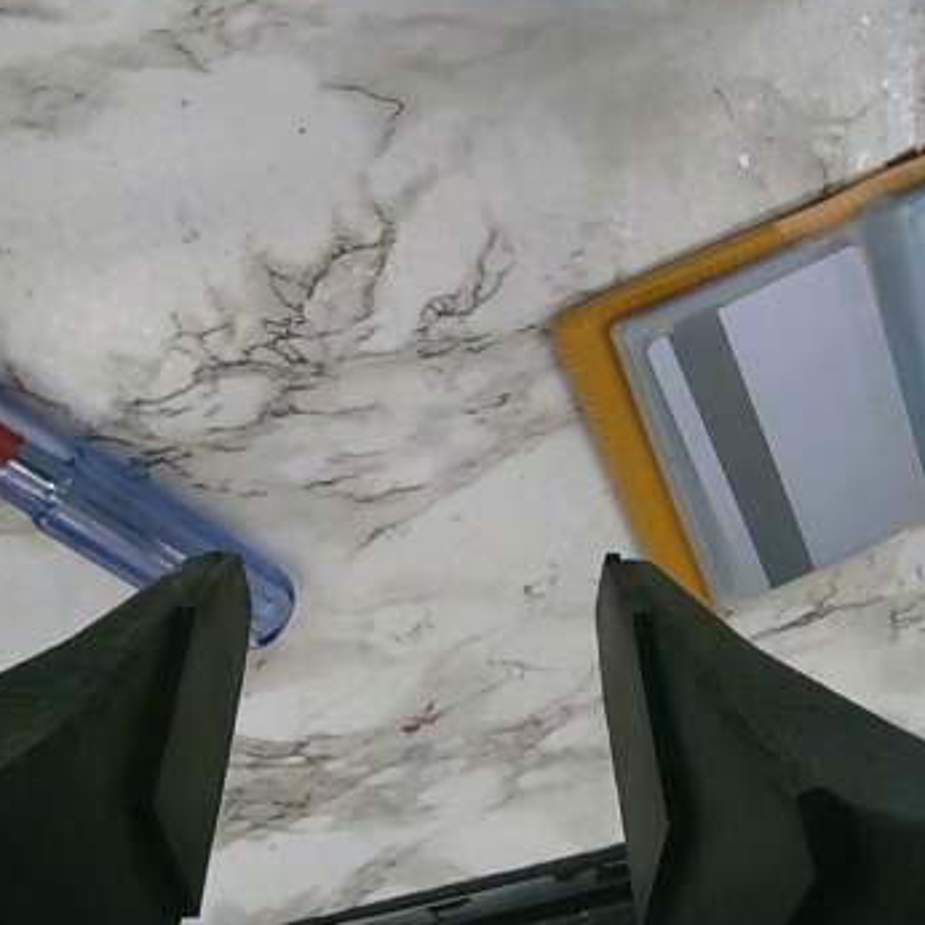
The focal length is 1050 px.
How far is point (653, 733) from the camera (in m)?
0.11
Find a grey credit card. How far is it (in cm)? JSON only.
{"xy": [765, 383], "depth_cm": 25.4}
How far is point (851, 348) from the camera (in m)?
0.25
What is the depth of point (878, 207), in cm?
24.2
